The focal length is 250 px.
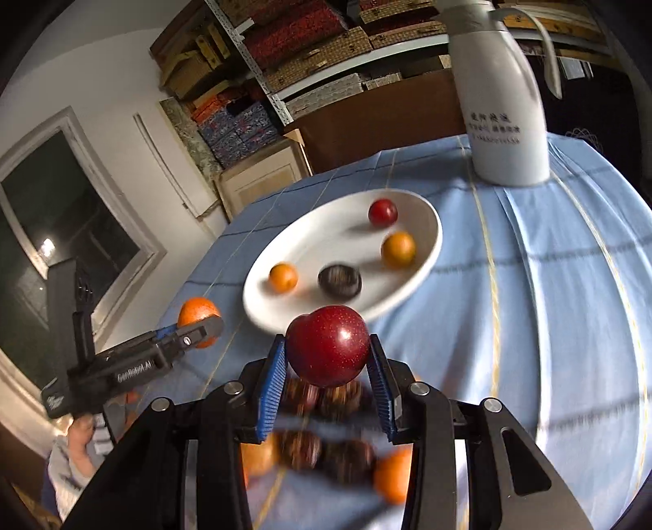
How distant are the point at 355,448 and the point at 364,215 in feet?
1.023

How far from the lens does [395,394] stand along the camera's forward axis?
0.247ft

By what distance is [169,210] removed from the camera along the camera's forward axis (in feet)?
3.947

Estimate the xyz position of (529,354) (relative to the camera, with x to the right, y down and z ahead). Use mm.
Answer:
(157, 60, 143)

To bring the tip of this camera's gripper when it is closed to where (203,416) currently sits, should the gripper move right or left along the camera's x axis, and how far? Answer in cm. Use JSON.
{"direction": "left", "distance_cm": 3.8}

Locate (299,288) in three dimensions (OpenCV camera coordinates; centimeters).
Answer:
(-3.7, 1.4, 32.2)

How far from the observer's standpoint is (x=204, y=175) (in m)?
1.380

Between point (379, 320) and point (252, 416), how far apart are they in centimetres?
18.8

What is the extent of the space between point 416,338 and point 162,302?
53.22 inches

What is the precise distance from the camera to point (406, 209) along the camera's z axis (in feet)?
1.028

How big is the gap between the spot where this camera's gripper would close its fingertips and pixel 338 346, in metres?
0.025

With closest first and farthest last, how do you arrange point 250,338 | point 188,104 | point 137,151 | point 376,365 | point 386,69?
point 376,365, point 250,338, point 386,69, point 137,151, point 188,104

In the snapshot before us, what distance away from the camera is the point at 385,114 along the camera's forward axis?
0.924 metres

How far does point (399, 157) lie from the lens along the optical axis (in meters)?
0.504

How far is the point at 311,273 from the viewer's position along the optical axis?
0.338 metres

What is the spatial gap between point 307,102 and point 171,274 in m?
1.164

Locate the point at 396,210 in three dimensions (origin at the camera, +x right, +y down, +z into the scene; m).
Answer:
(0.090, -0.087, 0.313)

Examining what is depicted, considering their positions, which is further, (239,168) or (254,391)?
(239,168)

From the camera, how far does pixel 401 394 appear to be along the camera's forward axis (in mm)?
76

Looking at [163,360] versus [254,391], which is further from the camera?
[163,360]

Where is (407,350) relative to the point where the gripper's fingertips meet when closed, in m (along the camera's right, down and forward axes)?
(0.067, 0.026, 0.074)

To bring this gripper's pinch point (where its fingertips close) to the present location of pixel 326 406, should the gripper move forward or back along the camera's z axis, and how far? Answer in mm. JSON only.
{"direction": "forward", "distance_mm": 50}

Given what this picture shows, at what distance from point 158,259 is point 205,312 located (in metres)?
1.290

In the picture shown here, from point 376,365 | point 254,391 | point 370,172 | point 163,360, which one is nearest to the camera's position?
point 254,391

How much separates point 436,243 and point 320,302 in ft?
0.465

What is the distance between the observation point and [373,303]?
9.77 inches

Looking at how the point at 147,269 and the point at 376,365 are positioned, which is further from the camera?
the point at 147,269
